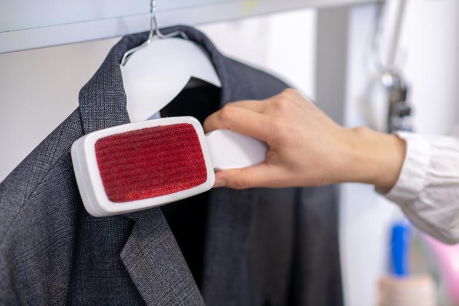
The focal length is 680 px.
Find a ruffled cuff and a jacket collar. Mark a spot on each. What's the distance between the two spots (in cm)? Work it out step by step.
Ruffled cuff: pixel (411, 169), depth: about 76.5 cm
Jacket collar: pixel (112, 89), depth: about 60.4 cm
Offset in the image plane: about 31.9 cm
Depth offset = 76.5 - 60.4 = 16.1 cm
Straight-line distance = sqrt(offset in the image plane^2 + depth offset^2) = sqrt(31.9^2 + 16.1^2) = 35.7 cm
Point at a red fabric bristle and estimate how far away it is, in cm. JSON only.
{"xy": [150, 162], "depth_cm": 57.1}
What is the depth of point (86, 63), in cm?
68.5
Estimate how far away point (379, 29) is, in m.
0.984
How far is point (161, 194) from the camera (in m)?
0.571
